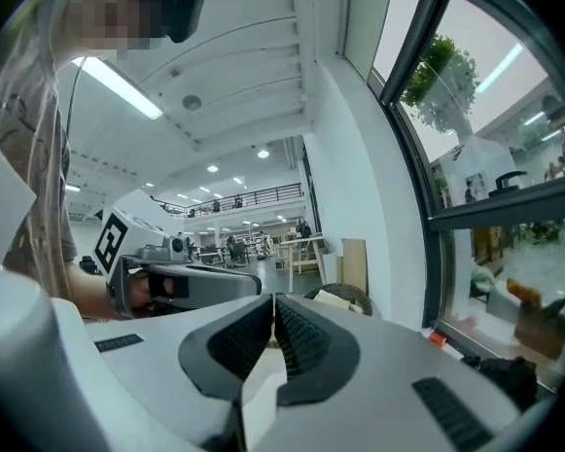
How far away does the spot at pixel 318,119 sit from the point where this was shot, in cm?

154.8

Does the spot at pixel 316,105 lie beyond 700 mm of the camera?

yes

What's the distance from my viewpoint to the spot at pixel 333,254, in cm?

190.0

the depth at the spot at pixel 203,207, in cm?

411.9

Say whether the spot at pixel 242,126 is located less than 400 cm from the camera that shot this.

yes

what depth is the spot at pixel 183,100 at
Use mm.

960

